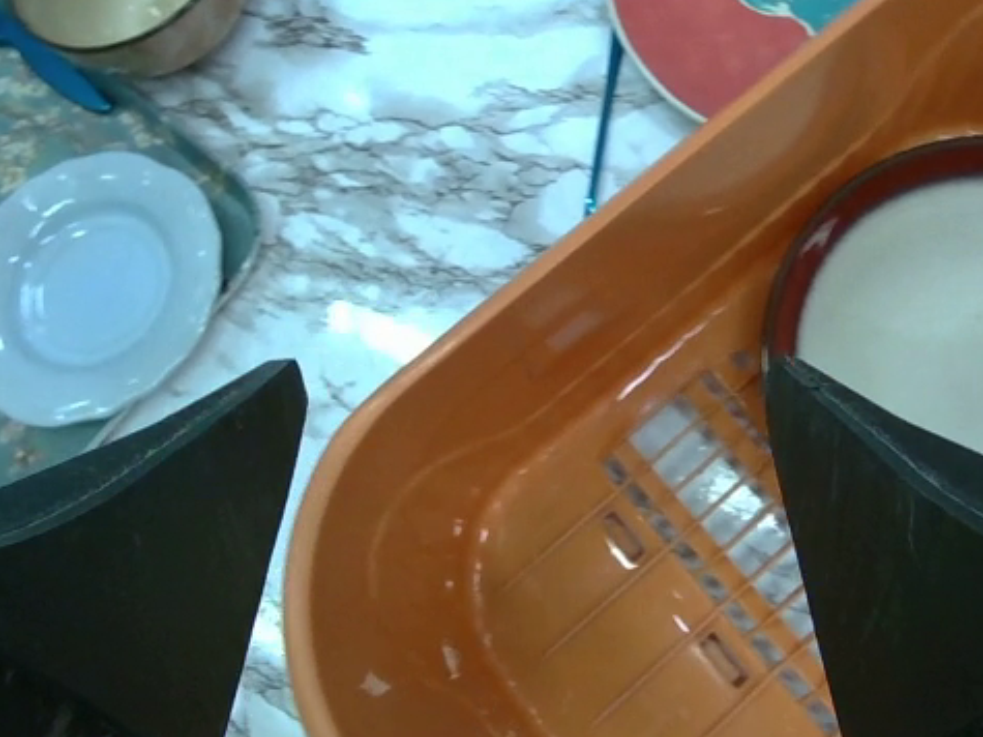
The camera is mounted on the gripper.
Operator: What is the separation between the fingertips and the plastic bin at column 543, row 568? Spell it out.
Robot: Twenty-three centimetres
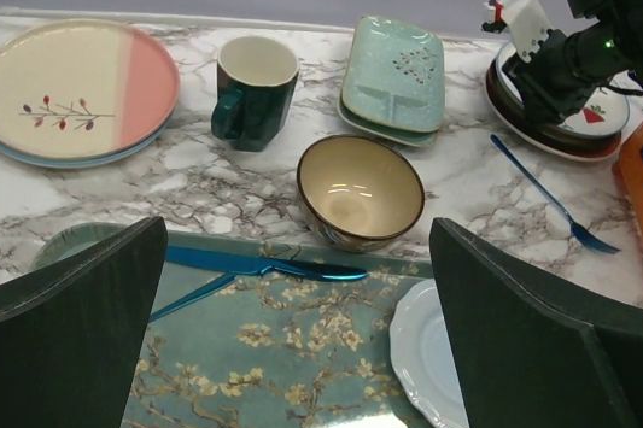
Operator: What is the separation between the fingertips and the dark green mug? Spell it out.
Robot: Thirty-five centimetres
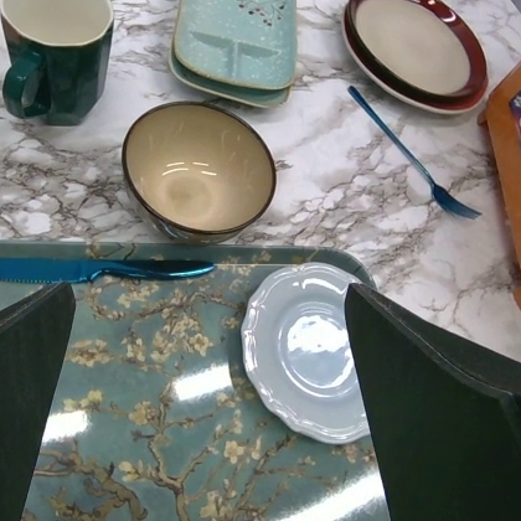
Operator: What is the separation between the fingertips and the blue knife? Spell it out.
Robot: Twenty-seven centimetres
